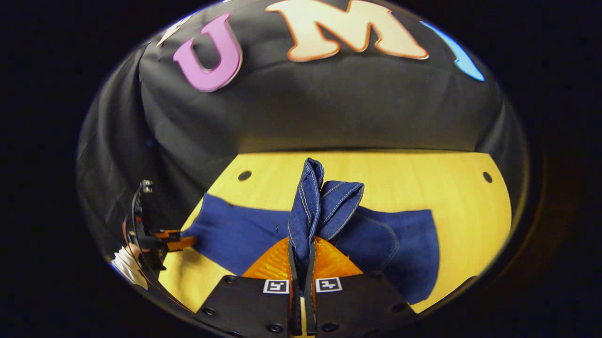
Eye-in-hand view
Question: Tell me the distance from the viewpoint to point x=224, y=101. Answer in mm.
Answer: Roughly 294 mm

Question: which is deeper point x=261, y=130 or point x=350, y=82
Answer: Point x=261, y=130

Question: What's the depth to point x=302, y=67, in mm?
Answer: Roughly 209 mm

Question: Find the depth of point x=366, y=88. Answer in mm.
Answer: Roughly 218 mm

